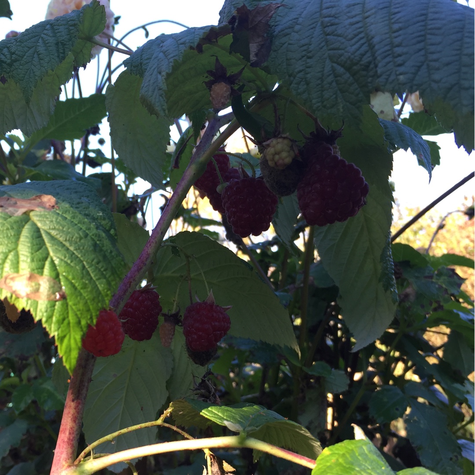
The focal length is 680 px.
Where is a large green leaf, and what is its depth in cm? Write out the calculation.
Pixel: (364, 239)
Opposite edges: (358, 348), (368, 107)
Size in the image = sqrt((368 - 358)^2 + (348 - 107)^2) = 241 px
Real size: about 8.4 cm
Distance = focal length * real size / size in the image = 680 * 8.4 / 241 = 23.7 cm
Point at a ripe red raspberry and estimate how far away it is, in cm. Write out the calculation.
Pixel: (330, 188)
Opposite edges: (330, 146), (330, 224)
Size in the image = 224 - 146 = 78 px
Real size: about 2.3 cm
Distance = focal length * real size / size in the image = 680 * 2.3 / 78 = 20.1 cm
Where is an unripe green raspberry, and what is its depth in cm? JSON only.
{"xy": [279, 152], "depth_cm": 19.5}
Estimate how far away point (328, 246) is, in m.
0.25
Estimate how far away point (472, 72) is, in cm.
16.3
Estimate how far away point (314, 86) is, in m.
0.17
